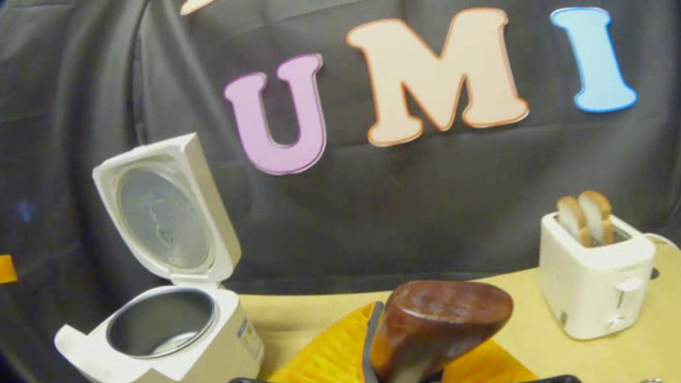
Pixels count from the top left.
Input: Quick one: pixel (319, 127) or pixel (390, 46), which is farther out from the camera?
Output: pixel (319, 127)
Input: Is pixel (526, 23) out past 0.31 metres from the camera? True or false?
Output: True
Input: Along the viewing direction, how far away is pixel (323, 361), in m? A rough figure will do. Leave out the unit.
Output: 0.09
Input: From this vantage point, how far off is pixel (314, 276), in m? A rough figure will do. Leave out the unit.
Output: 0.79
